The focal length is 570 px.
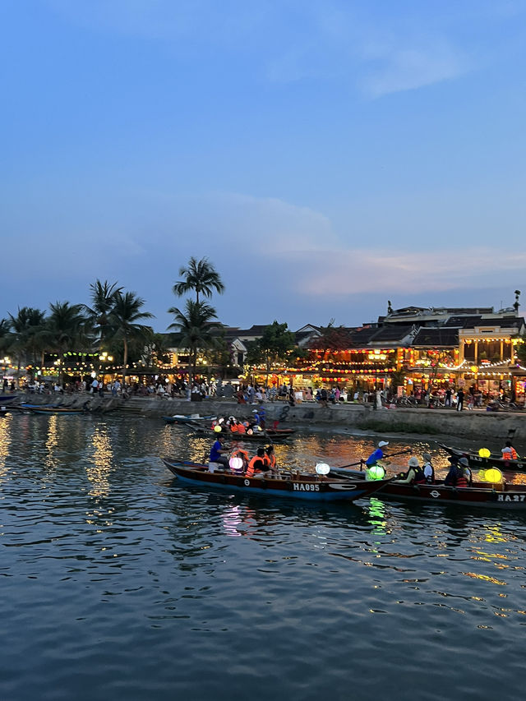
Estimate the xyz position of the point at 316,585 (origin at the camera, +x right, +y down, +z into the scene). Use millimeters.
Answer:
(1113, 4861, 11727)

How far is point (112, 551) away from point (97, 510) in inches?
163

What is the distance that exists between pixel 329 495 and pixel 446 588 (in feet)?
23.0

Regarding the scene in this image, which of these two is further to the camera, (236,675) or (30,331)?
(30,331)

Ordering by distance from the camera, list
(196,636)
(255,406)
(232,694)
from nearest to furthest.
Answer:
(232,694)
(196,636)
(255,406)

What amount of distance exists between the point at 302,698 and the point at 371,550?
22.2ft

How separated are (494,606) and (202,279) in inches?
1898

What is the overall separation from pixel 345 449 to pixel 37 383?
48.1 metres

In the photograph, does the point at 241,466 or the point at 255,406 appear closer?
the point at 241,466

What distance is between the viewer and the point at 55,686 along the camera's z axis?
314 inches

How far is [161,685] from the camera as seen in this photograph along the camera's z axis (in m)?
8.03

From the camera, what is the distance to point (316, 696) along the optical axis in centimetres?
784

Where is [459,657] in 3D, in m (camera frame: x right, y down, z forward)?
(3.08, 4.83, 8.91)

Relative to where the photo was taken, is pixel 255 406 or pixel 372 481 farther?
pixel 255 406

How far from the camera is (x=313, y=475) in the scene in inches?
760

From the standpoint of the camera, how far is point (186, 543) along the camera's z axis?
47.0 feet

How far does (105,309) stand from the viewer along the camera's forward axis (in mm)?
63219

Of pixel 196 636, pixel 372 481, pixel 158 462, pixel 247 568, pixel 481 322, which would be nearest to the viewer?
pixel 196 636

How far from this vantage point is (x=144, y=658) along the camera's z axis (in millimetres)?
8750

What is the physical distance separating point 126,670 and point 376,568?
20.8 feet

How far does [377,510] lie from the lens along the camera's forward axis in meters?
18.3

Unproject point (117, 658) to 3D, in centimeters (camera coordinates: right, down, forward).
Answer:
(-223, 474, 873)

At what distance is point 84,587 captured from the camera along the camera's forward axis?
448 inches
